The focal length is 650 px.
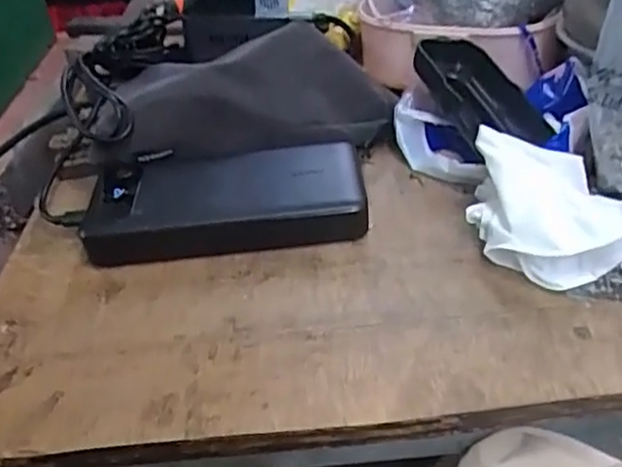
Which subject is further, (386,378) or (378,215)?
(378,215)

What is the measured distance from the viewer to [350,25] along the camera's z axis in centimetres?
54.1

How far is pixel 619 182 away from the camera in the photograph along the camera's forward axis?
0.320 metres

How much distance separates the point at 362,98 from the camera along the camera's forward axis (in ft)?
1.431

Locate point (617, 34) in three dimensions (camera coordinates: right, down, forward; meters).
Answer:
(0.153, -0.100, 0.318)

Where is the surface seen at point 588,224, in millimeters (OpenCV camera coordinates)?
(130, -4, 299)

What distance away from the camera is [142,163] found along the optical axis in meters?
0.405

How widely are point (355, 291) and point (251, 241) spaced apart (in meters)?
0.067

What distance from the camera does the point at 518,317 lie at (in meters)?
0.305

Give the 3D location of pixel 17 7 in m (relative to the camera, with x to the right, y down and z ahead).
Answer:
(-0.317, -0.245, 0.717)

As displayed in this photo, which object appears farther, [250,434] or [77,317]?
[77,317]

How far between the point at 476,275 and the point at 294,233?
0.100 meters

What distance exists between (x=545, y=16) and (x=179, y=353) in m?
0.323

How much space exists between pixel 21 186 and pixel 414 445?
447mm

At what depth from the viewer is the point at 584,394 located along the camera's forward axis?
0.877 feet

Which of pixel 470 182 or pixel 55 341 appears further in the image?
pixel 470 182

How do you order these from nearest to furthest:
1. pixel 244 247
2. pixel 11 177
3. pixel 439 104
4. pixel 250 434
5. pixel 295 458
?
pixel 250 434 → pixel 295 458 → pixel 244 247 → pixel 439 104 → pixel 11 177

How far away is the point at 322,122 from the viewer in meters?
0.418

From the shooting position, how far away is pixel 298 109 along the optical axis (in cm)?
42.0

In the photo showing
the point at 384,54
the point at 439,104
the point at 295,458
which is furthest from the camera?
the point at 384,54

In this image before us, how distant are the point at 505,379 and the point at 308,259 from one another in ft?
0.409

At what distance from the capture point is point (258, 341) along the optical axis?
12.20 inches

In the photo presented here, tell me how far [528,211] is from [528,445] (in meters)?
0.111
